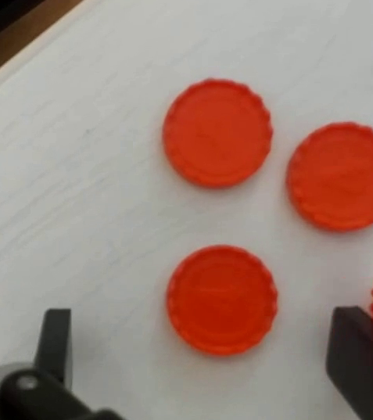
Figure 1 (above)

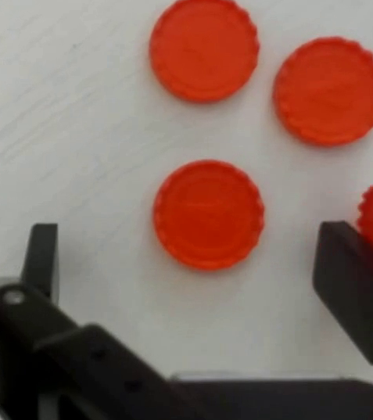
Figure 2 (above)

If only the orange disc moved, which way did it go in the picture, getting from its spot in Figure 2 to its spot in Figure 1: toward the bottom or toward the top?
toward the bottom
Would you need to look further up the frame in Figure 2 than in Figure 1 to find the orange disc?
yes
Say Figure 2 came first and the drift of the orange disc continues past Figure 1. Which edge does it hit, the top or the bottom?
the bottom
